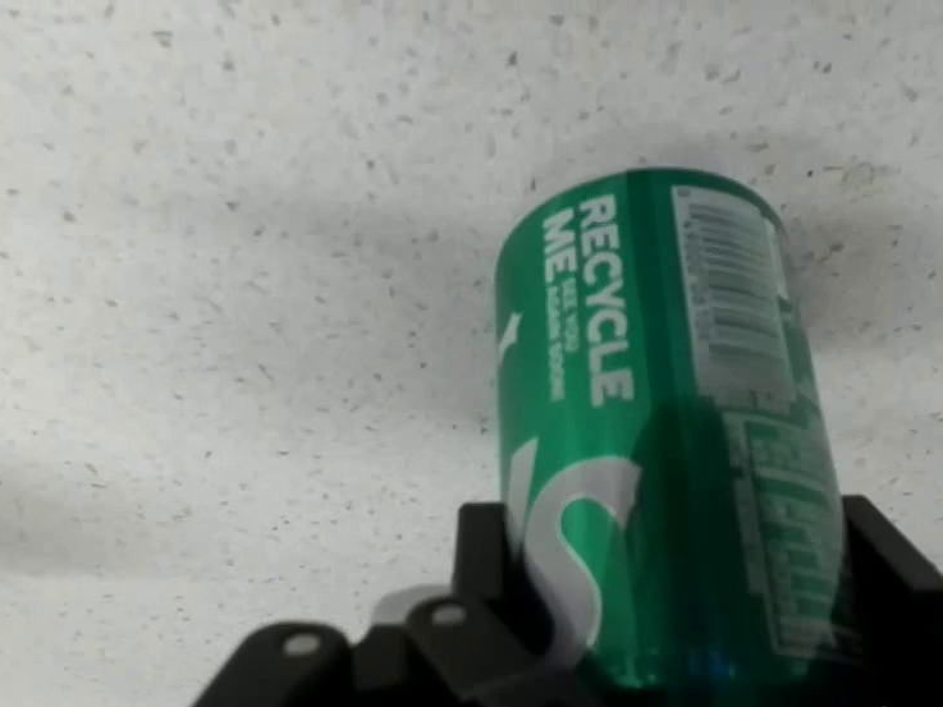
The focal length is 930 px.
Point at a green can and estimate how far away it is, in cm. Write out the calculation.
Location: (671, 372)
Edge pixels: (499, 464), (829, 451)
Size in pixels = √((829 − 499)² + (464 − 451)²) = 330 px
Actual size ≈ 5.3 cm
Distance from the camera = focal length × actual size ÷ size in pixels = 930 × 5.3 ÷ 330 = 14.9 cm
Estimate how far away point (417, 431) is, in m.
0.264
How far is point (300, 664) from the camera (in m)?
0.110
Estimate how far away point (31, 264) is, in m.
0.213
